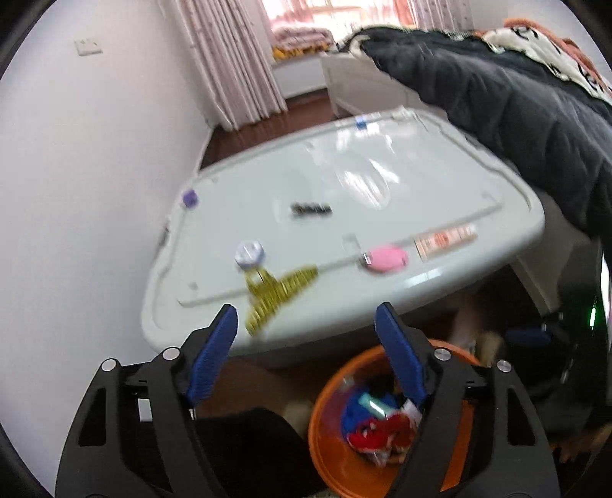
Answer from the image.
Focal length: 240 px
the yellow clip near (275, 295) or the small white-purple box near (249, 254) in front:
the yellow clip
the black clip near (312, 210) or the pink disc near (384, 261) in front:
the pink disc
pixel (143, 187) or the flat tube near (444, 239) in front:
the flat tube near (444, 239)
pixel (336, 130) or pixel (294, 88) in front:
pixel (336, 130)
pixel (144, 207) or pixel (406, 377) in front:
pixel (406, 377)
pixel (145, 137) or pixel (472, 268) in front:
pixel (472, 268)
